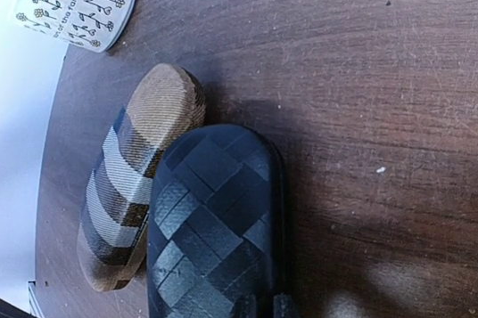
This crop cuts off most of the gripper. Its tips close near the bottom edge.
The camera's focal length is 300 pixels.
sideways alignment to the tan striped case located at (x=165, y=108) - left 4.7 cm
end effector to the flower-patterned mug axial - 19.2 cm
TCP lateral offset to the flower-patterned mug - left 17.5 cm
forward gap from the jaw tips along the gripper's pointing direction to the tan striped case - 7.1 cm
